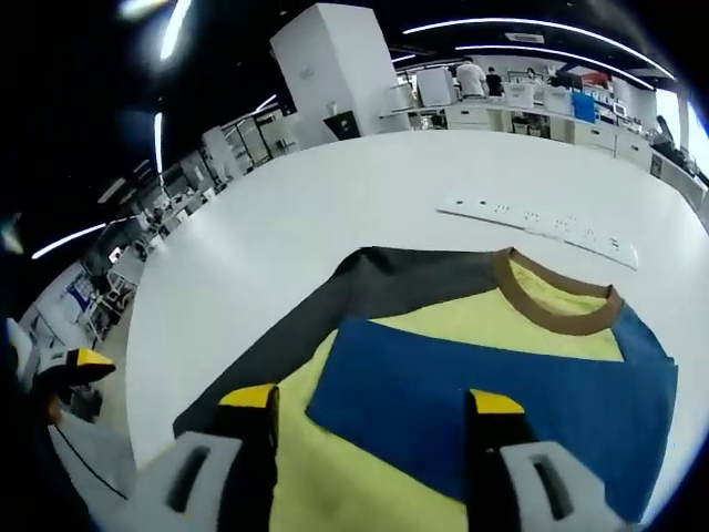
What's the additional depth of pixel column 207, row 175 compared with pixel column 458, row 143? Measure in centimetres. Answer in a sentence. -> Pixel column 207, row 175 sits 375.9 cm further back.
What's the additional depth of pixel column 422, row 356 compared with pixel column 407, row 427? Measure in centimetres. Answer in a sentence. -> Pixel column 422, row 356 sits 3.1 cm further back.
What's the additional depth of pixel column 218, row 157 compared with pixel column 521, row 195? Measure in centimetres. Answer in a sentence. -> Pixel column 218, row 157 sits 401.2 cm further back.
how far apart pixel column 521, row 195 and pixel column 458, row 143
Measure in centimetres. Tell me briefly. -> Looks like 34.2 cm.
What is the distance between the camera and pixel column 468, row 147? Measure in centimetres. Tell me briefly. -> Around 46.5 cm.
how far between pixel column 218, row 157 and pixel column 407, row 427
Measure in centimetres. Answer in a sentence. -> I'd say 636.3 cm.
Please determine how far apart pixel column 468, row 147 and pixel column 422, row 356 are. Measure in centimetres. Tell me briefly. -> Straight line: 53.7 cm.
